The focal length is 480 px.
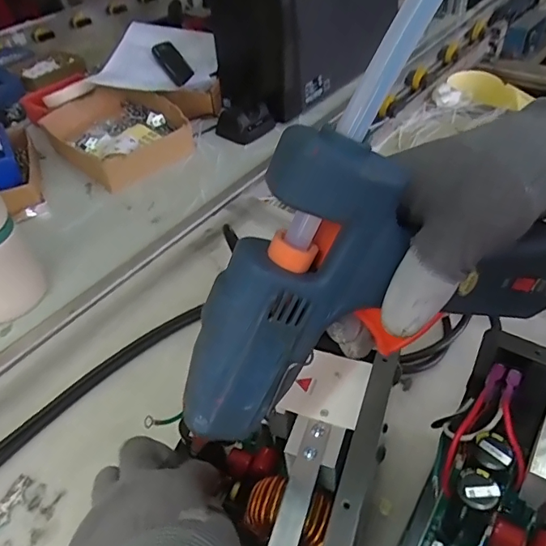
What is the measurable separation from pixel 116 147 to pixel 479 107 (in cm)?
77.3

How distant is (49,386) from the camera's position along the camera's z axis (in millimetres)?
498

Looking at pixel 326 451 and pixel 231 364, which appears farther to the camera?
pixel 326 451

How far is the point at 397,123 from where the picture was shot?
3.284ft

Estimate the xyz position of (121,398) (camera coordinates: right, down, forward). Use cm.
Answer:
(-15.4, 12.8, 48.6)

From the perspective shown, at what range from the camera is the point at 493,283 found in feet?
0.713

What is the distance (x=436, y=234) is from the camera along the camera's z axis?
18.7 centimetres

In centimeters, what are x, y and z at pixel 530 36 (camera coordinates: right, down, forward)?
(76.2, -70.2, 141.5)

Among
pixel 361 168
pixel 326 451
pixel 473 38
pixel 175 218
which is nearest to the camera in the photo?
pixel 361 168

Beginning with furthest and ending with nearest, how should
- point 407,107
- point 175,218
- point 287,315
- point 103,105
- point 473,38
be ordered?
point 473,38 > point 407,107 > point 103,105 > point 175,218 > point 287,315

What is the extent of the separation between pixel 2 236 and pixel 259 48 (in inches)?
20.47

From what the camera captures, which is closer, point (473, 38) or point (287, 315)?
point (287, 315)

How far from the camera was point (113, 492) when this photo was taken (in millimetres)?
249

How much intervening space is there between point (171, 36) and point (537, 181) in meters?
0.951

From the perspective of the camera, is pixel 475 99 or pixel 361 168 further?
pixel 475 99

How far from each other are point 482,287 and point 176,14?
1062 mm

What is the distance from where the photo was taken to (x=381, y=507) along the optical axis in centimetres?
39.6

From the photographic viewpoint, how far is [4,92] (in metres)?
1.321

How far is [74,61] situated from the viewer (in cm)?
138.9

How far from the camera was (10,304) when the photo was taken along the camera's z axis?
56.1cm

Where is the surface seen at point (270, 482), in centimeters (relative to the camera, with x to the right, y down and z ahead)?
(-0.2, 13.0, 29.6)

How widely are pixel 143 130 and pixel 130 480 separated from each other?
0.727 meters

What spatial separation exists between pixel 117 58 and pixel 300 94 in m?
0.389
